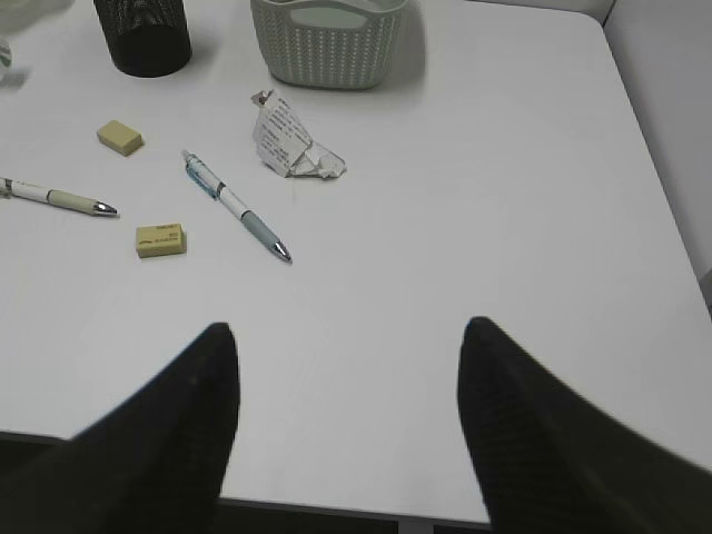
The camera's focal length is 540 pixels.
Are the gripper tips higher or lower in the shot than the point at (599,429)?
In the shot, the gripper tips appear higher than the point at (599,429).
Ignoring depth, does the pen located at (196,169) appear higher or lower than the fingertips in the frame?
In the frame, the pen located at (196,169) appears higher than the fingertips.
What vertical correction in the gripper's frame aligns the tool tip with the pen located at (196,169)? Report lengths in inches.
Shift 2.2 inches down.
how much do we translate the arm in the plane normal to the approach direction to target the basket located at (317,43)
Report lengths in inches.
Jog 0.9 inches left and 1.4 inches up.
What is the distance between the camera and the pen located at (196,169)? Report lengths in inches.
I'd estimate 17.7 inches.
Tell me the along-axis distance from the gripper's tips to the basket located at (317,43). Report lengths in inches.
16.5 inches from the fingertips.
